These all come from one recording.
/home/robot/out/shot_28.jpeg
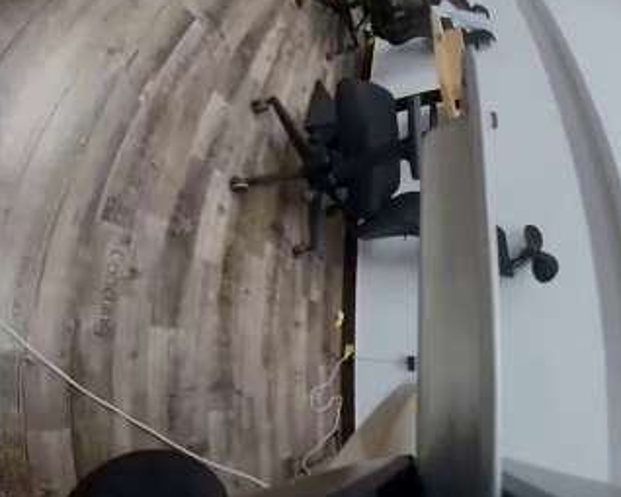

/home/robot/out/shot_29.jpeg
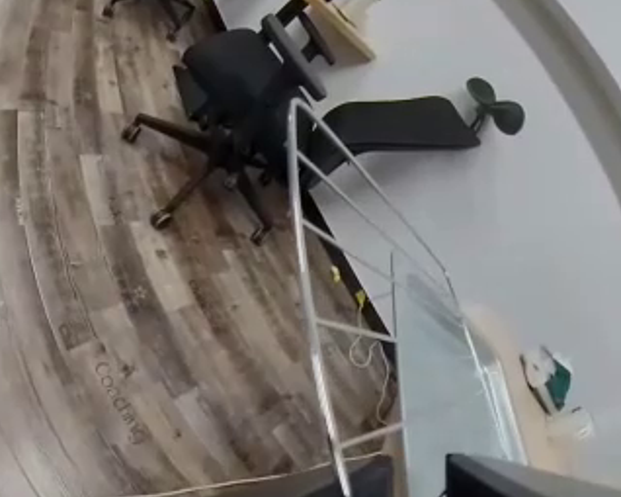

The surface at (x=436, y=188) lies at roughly 1.2 metres from the camera.
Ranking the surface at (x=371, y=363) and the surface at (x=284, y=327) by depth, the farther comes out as the surface at (x=371, y=363).
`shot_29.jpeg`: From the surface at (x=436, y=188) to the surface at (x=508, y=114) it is 0.4 metres.
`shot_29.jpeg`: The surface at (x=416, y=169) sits 1.2 metres from the camera.
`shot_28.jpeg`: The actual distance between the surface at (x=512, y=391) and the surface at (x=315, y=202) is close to 1.2 metres.
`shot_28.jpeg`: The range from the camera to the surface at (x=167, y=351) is 0.8 metres.
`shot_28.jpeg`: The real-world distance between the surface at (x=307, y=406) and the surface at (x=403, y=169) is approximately 1.4 metres.
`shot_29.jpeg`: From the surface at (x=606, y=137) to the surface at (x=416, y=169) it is 0.8 metres.
